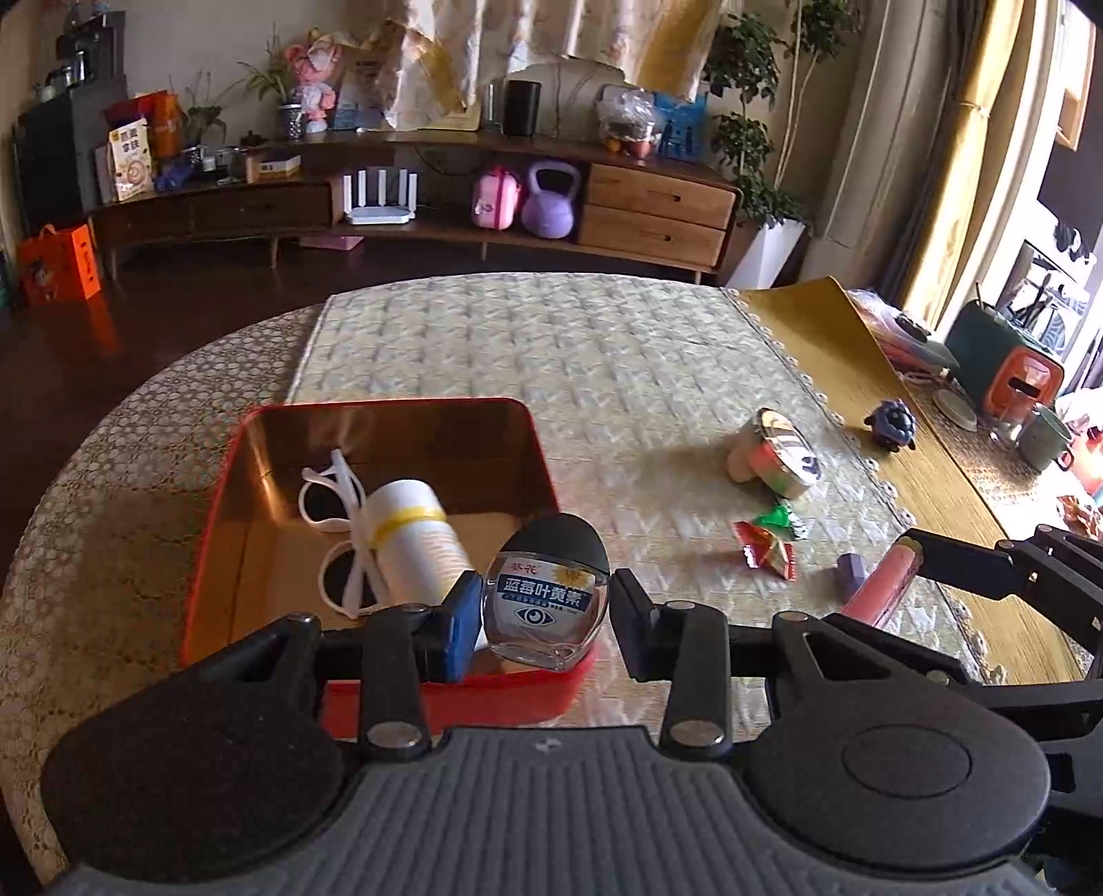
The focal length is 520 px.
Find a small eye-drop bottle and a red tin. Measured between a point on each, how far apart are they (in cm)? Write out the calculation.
Small eye-drop bottle: at (549, 593), depth ≈ 14.6 cm
Red tin: at (215, 526), depth ≈ 22.7 cm
Difference across the image ≈ 17.2 cm
Depth difference = 22.7 − 14.6 = 8.1 cm
Straight-line distance = √(difference across the image² + depth difference²) = √(17.2² + 8.1²) = 19.0 cm
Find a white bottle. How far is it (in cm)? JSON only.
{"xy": [414, 538], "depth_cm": 25.0}
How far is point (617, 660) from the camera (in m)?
0.270
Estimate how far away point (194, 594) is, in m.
0.190
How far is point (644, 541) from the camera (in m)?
0.336
